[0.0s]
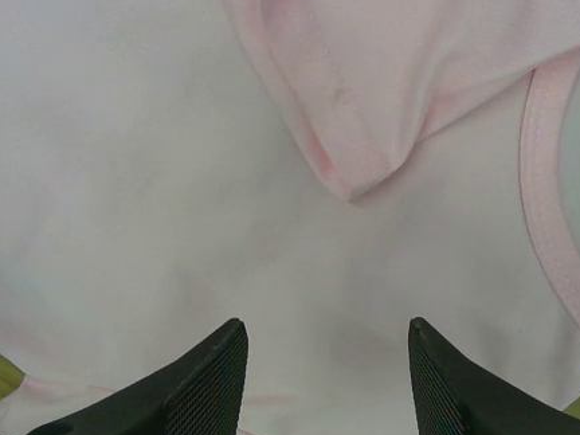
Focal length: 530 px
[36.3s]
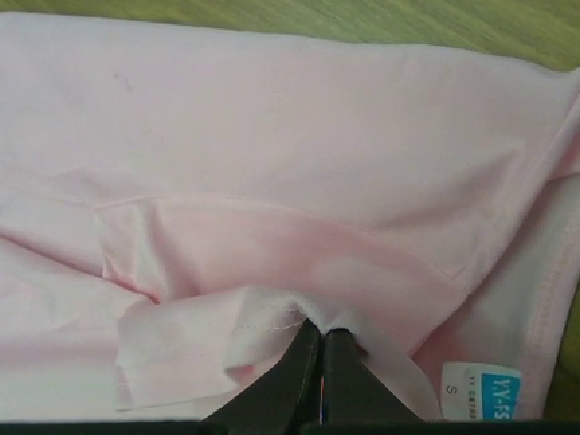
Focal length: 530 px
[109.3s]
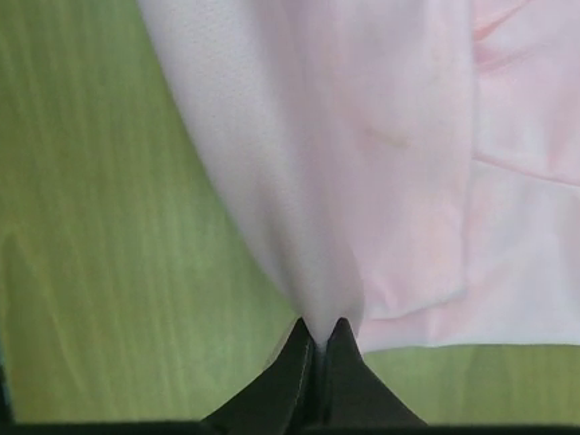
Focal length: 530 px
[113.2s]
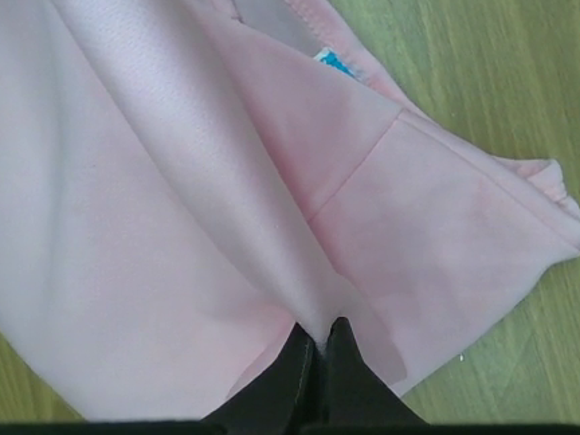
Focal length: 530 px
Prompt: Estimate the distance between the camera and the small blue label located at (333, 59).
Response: 21.1 cm.

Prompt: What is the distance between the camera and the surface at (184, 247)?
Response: 19.5 cm.

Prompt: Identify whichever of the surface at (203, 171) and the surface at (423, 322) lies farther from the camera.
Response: The surface at (423, 322).

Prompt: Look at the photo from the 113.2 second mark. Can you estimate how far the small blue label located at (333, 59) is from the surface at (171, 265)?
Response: 10.1 cm.

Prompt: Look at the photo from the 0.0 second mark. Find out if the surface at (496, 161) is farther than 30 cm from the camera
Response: No.

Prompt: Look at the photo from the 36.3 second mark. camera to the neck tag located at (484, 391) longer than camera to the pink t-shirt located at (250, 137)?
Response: No.

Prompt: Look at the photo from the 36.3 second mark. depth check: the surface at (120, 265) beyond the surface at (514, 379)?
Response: Yes.

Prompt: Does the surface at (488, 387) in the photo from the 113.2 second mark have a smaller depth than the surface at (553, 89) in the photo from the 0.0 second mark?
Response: No.

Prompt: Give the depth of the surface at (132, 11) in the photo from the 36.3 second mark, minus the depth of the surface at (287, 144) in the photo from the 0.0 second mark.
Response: 7.1 cm.

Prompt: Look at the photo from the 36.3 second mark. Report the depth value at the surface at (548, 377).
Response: 18.3 cm.

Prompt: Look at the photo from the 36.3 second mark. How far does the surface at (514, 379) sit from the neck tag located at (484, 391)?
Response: 1.3 cm.

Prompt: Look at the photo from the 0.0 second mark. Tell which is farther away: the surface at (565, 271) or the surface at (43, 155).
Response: The surface at (43, 155).

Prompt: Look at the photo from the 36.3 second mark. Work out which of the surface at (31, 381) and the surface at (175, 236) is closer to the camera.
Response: The surface at (175, 236).

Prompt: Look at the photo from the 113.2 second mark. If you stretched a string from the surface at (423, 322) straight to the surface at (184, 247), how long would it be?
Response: 9.5 cm.

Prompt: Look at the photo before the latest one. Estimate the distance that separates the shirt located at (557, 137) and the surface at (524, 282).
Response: 7.3 cm.

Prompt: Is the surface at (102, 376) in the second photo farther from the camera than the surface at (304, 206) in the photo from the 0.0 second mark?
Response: Yes.

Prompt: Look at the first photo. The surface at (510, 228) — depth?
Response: 19.4 cm.

